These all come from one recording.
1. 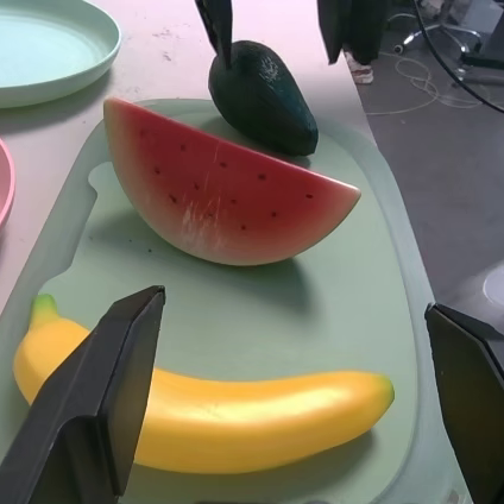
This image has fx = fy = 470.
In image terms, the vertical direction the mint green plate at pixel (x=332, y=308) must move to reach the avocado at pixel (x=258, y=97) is up.
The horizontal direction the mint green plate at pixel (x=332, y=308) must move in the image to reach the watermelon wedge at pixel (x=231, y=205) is left.
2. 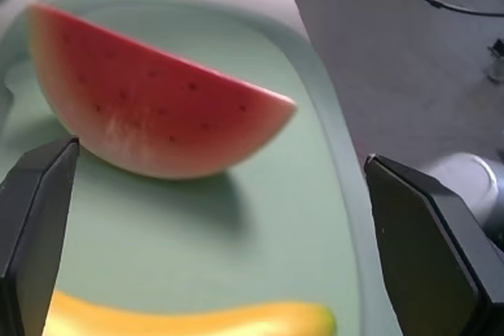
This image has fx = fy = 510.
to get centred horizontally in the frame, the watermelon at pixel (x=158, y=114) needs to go right.
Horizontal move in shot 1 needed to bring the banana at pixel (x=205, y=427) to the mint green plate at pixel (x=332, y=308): right.
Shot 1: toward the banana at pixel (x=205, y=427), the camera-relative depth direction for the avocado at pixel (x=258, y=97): closer
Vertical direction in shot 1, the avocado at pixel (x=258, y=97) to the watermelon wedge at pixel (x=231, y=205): down.
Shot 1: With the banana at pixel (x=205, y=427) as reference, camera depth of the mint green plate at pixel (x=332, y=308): farther.
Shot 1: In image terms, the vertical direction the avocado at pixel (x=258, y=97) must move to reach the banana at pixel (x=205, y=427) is down.
